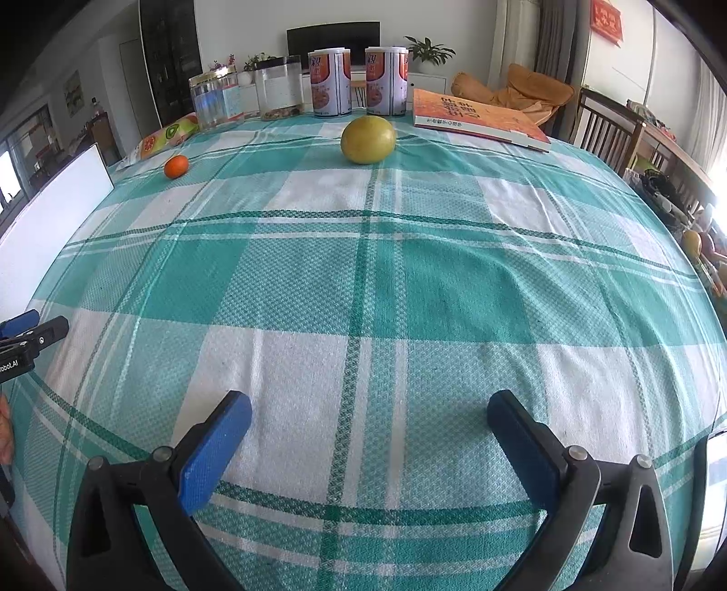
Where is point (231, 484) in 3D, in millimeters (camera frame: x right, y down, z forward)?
(-55, 69, 87)

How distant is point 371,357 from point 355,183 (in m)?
0.153

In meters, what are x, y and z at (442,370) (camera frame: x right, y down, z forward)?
(0.033, 0.026, 0.119)

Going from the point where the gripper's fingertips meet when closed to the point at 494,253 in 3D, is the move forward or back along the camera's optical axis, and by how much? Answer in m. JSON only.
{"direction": "forward", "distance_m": 0.034}

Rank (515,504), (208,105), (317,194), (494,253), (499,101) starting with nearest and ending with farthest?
1. (515,504)
2. (494,253)
3. (317,194)
4. (208,105)
5. (499,101)

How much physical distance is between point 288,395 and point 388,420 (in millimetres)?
43

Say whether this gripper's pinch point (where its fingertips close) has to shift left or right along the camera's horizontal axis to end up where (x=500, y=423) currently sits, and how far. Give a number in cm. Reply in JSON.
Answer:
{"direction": "right", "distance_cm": 4.9}

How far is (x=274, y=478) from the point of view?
0.091 metres

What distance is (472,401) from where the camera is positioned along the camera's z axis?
110mm

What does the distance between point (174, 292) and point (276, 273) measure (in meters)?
0.072

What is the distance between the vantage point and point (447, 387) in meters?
0.114

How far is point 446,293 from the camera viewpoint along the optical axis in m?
0.144

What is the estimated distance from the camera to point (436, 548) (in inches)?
2.91

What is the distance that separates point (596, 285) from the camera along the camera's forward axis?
0.486 feet

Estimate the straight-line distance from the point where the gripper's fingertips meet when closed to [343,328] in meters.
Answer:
0.032

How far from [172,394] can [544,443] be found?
0.156 m

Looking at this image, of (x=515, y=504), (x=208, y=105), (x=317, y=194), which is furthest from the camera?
(x=208, y=105)

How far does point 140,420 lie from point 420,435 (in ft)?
0.445

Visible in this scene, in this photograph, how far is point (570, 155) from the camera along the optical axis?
317 millimetres

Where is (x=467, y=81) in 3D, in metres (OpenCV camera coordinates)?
(0.656, -1.520, 1.283)

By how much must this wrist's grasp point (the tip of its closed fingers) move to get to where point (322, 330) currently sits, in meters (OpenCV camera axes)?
(-0.023, -0.028, 0.003)

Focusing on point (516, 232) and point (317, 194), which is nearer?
point (516, 232)

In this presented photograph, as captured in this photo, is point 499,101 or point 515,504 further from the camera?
point 499,101

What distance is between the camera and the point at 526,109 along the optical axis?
1.063 m

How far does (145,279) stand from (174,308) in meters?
0.053

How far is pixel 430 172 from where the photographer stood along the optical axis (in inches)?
8.84

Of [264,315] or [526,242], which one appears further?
[526,242]
